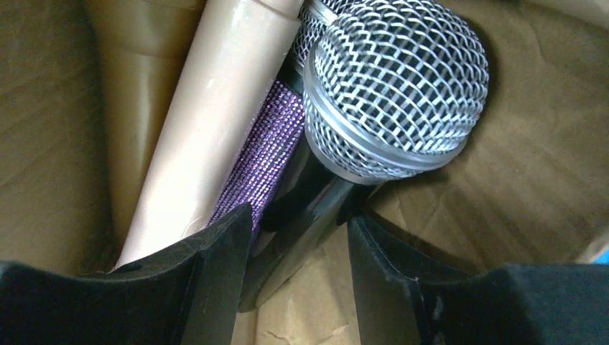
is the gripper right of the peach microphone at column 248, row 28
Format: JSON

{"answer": true}

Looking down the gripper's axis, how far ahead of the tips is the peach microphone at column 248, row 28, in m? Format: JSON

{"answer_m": 0.022}

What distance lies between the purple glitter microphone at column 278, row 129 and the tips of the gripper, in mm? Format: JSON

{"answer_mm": 40}

